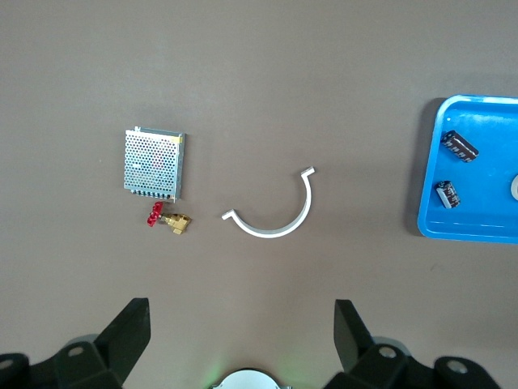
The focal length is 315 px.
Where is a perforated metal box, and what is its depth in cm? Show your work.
Pixel: (153, 163)
Endpoints: (150, 196), (155, 130)
Size in pixels = √((155 - 150)² + (196 - 130)²) = 66 px
Physical size ≈ 12.4 cm
Distance from the camera = focal length × physical size / size in pixels = 315 × 12.4 / 66 = 59.2 cm
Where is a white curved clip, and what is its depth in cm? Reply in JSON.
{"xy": [291, 228], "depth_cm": 60.7}
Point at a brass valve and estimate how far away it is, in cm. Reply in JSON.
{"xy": [172, 220], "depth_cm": 61.4}
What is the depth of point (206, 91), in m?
0.579
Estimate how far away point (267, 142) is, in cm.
59.7
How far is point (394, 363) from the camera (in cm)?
9.9
